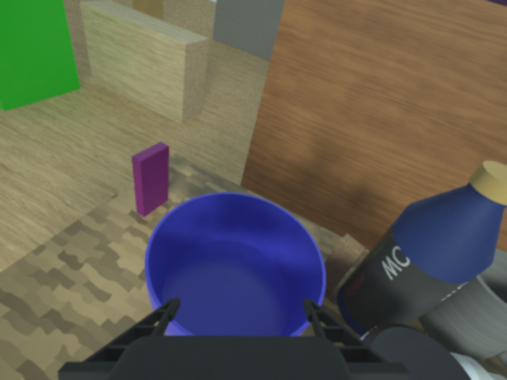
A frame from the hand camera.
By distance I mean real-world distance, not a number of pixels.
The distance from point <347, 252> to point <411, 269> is 66 mm.
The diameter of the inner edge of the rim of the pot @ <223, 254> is 146 mm.
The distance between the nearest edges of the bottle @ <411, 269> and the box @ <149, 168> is 232 mm.
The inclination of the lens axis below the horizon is 41 degrees.
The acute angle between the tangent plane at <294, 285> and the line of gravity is 17 degrees.
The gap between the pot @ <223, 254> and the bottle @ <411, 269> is 44 mm.
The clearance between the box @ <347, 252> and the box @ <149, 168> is 203 mm.
